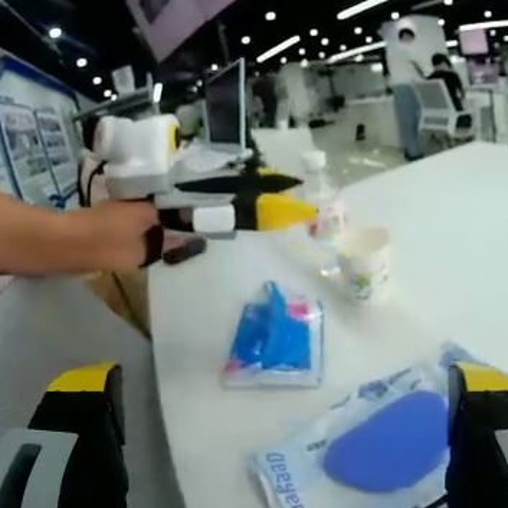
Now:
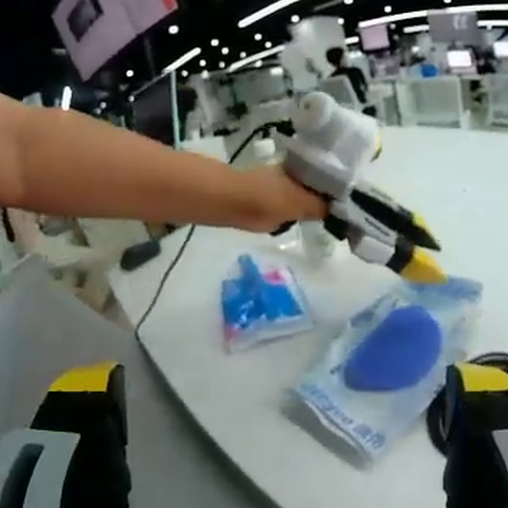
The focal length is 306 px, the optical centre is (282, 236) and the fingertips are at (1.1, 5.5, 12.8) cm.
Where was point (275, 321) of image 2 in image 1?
[274, 371]
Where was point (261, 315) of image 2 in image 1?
[260, 360]
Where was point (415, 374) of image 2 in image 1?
[398, 481]
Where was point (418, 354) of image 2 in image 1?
[414, 457]
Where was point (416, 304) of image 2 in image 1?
[440, 391]
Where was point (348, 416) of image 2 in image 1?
[301, 504]
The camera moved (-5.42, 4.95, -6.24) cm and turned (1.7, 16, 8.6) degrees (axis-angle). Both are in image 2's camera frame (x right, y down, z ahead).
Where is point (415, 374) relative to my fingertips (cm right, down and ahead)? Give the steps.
In image 1: (398, 481)
Lens distortion: too large to triangulate
Depth ≈ 23.0 cm
Right of the camera ≈ 11.6 cm
Down from the camera ≈ 12.2 cm
From the fingertips = (right, down, depth) - fingertips = (11.6, 12.2, 23.0) - (1.1, 5.5, 12.8) = (10.5, 6.7, 10.2) cm
Between the fingers? no
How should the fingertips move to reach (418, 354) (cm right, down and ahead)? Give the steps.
In image 1: (414, 457)
Lens distortion: too large to triangulate
Depth ≈ 24.7 cm
Right of the camera ≈ 12.5 cm
Down from the camera ≈ 10.9 cm
From the fingertips = (right, down, depth) - fingertips = (12.5, 10.9, 24.7) - (1.1, 5.5, 12.8) = (11.4, 5.4, 11.9) cm
Between the fingers? no
